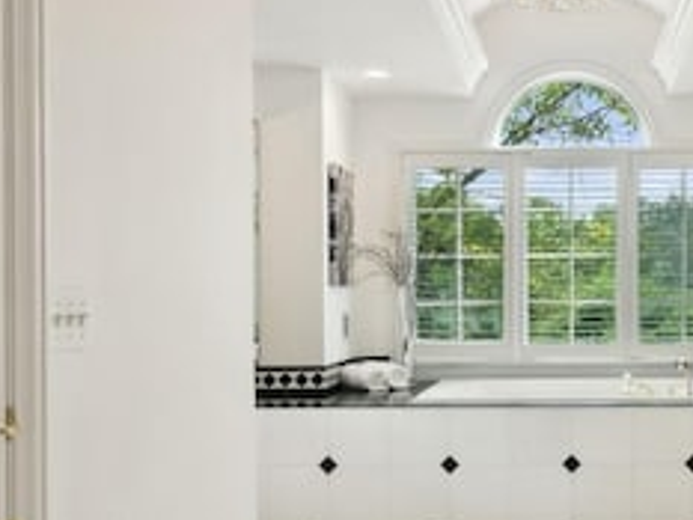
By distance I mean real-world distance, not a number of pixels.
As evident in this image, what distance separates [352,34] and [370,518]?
2.63 m

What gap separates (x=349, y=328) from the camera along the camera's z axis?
6.83m

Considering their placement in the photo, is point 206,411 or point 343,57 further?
point 343,57

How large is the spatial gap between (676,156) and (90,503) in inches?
212

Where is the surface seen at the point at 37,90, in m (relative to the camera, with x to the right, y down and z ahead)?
(-0.58, -0.33, 2.10)

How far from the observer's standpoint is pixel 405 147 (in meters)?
7.03

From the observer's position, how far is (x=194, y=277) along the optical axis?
2889mm

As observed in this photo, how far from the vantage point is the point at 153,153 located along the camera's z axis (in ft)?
8.65

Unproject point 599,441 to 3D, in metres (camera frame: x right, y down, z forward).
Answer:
(1.39, 1.00, 5.18)

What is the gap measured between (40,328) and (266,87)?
4315 millimetres

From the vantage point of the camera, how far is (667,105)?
260 inches

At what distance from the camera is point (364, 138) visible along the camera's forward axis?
711cm

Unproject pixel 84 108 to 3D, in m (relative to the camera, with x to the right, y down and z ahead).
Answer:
(-0.54, -0.32, 2.29)

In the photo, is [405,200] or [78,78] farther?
[405,200]

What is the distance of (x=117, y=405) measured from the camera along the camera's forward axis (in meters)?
2.41

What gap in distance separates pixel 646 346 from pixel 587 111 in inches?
68.9

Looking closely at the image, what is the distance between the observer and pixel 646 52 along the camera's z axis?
6562 millimetres

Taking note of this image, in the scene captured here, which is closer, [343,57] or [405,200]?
[343,57]

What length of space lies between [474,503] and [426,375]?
5.64ft

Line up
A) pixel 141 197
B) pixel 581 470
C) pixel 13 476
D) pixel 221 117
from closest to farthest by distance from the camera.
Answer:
pixel 13 476, pixel 141 197, pixel 221 117, pixel 581 470

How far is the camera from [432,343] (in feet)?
23.2

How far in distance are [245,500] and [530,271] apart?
4.13m

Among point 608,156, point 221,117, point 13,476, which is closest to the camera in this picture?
point 13,476
